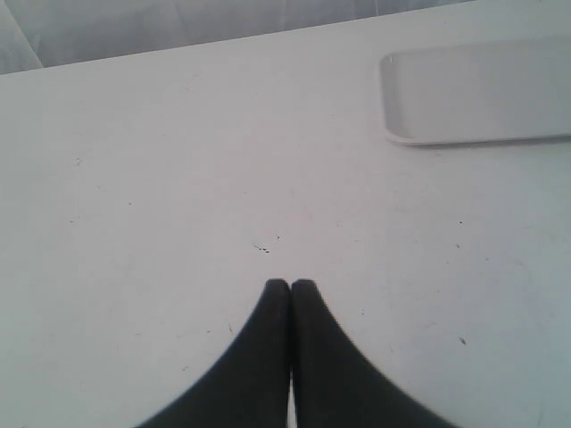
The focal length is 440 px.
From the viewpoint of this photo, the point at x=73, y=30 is 28.1 inches away.
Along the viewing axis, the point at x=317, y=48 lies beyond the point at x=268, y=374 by 21.5 inches.
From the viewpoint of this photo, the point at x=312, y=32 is 26.5 inches away.
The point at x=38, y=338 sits 11.4 inches from the camera.
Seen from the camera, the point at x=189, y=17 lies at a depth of 27.6 inches.
